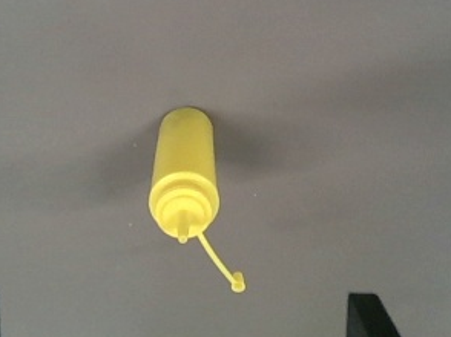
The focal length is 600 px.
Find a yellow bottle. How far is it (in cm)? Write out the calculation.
Pixel: (184, 198)
Edge pixels: (152, 212), (218, 198)
Apparent span = √((218 − 152)² + (212 − 198)²) = 67 px
Physical span ≈ 4.5 cm
Depth = focal length × physical span / apparent span = 600 × 4.5 / 67 = 40.3 cm
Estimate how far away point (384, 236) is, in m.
0.580
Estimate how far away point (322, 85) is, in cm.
52.4
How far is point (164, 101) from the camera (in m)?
0.524
